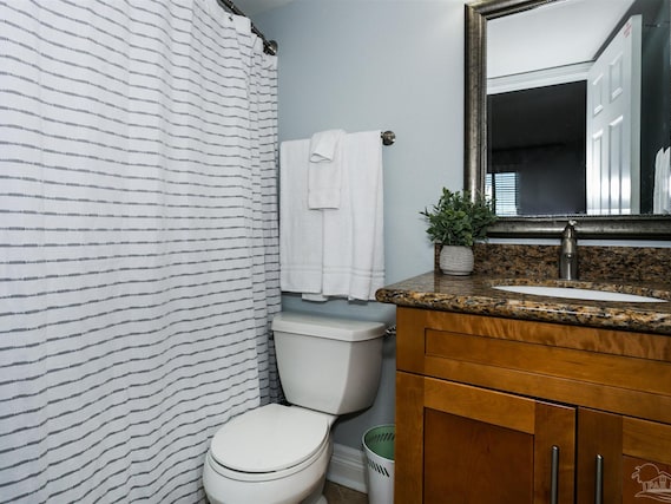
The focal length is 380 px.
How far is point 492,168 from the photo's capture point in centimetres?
146

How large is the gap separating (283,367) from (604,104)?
152cm

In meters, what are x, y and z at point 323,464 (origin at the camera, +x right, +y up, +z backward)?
(-0.04, -0.70, -1.27)

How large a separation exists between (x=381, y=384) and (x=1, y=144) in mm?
1512

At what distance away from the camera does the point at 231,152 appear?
153 cm

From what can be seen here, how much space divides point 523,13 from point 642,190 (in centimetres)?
74

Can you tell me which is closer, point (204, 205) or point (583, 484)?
point (583, 484)

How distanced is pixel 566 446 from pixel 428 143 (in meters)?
1.13

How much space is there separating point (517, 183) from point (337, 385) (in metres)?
1.02

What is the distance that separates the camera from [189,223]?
52.8 inches

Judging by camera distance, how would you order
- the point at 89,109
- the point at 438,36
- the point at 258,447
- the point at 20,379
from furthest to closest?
the point at 438,36
the point at 258,447
the point at 89,109
the point at 20,379

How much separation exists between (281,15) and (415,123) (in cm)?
93

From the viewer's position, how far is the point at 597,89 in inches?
52.1

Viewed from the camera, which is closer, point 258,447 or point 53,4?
point 53,4

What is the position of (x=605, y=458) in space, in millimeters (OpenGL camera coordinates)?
(564, -432, -827)

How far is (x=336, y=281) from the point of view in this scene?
166 cm

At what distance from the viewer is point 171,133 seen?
1287mm

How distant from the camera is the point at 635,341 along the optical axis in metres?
0.80

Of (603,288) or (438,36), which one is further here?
(438,36)

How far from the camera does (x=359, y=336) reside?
148 centimetres

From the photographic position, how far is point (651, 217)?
1227 millimetres

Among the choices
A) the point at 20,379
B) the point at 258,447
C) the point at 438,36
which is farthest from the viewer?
the point at 438,36

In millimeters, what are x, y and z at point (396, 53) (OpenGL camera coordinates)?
(255, 831, -1623)
